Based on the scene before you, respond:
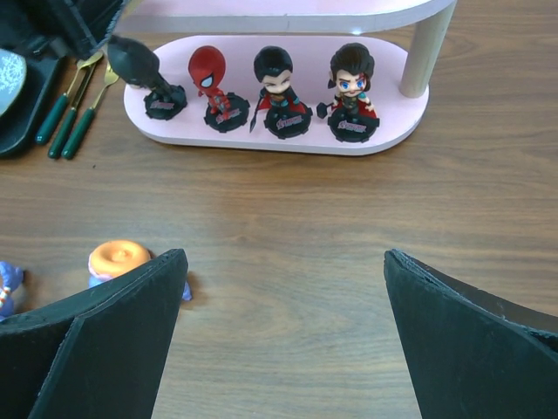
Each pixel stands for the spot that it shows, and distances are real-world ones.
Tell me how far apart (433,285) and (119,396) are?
9.3 centimetres

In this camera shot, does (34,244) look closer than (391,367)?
No

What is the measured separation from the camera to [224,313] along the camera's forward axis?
0.359 metres

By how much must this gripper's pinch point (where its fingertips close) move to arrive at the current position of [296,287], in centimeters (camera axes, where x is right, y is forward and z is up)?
(1.3, 21.2, -5.9)

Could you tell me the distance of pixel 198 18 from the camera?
0.259 m

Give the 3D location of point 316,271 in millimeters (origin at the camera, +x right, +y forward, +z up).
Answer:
(33, 366, -60)

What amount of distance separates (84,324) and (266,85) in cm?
31.8

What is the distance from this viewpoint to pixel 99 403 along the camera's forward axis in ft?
0.271

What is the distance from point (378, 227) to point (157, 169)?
285mm

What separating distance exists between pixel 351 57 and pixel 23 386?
0.333 meters

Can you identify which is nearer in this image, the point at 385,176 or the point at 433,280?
the point at 433,280

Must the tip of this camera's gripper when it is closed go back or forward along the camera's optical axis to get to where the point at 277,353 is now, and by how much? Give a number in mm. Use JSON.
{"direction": "forward", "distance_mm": 188}

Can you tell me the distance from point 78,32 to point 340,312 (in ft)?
1.002

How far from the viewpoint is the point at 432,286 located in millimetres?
99

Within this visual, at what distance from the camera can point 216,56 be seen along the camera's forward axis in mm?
348

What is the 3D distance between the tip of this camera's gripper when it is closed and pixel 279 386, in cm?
22.9

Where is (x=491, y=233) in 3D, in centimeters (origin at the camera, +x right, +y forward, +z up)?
(21.8, 36.0, -2.0)

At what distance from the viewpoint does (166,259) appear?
12.9 centimetres

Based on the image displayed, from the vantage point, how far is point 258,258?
1.241 feet

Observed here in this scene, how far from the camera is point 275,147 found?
41.0cm

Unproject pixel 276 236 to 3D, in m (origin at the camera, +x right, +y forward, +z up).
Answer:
(-0.010, 0.387, -0.024)

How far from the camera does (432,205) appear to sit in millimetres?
380

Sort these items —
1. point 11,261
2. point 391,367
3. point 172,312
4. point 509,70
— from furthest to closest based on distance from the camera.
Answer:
1. point 509,70
2. point 11,261
3. point 391,367
4. point 172,312

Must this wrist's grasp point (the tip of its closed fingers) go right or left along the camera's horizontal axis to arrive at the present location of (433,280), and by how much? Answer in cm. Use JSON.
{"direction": "right", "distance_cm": 4.6}

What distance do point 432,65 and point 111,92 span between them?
443 mm

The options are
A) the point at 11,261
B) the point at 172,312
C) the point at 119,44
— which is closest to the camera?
the point at 172,312

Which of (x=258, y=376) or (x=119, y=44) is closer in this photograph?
(x=258, y=376)
